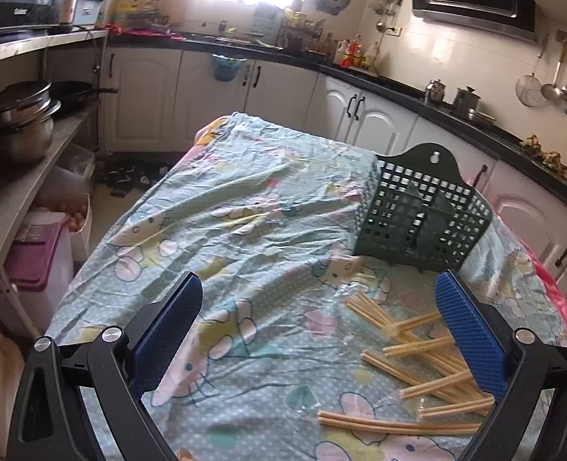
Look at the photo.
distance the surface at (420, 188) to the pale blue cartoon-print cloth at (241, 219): 0.260 m.
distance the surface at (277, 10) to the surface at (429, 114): 1.499 m.
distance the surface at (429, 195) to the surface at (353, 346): 0.254 m.
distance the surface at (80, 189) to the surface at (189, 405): 0.999 m.
